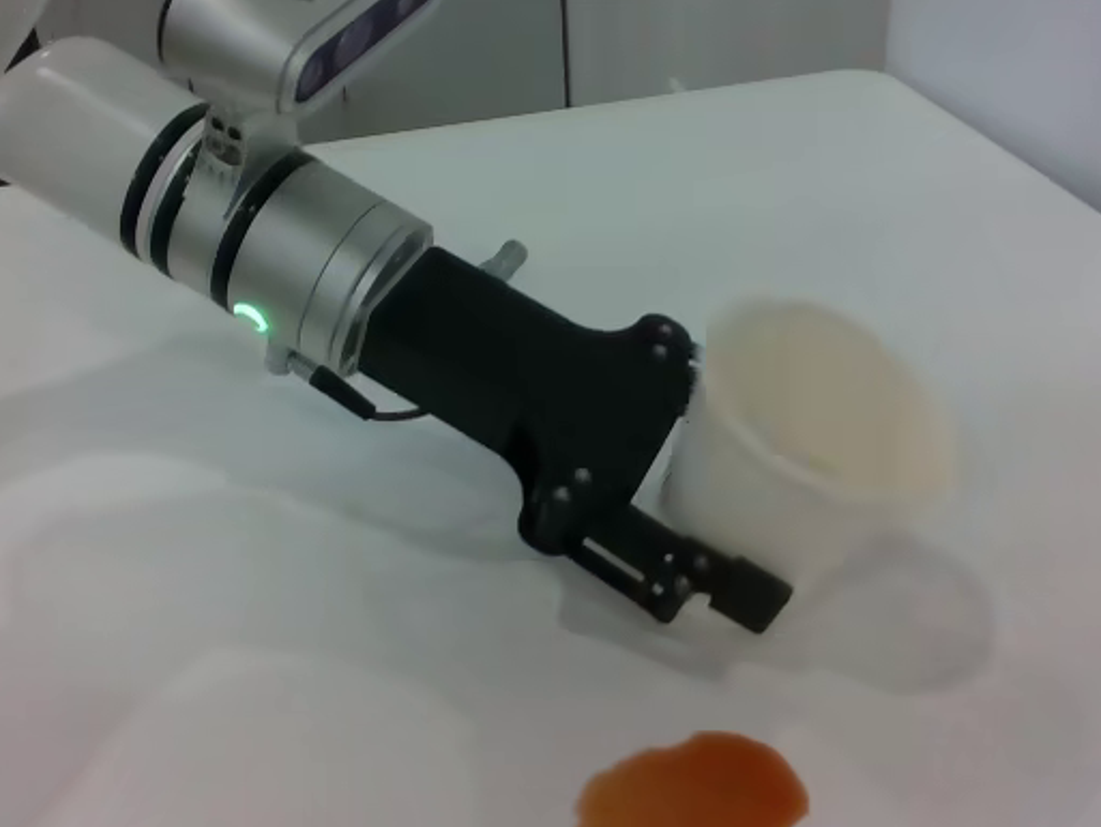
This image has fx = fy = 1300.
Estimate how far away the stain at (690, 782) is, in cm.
36.5
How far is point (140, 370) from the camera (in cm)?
56.8
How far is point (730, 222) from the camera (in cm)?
67.0
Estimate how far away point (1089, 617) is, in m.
0.423
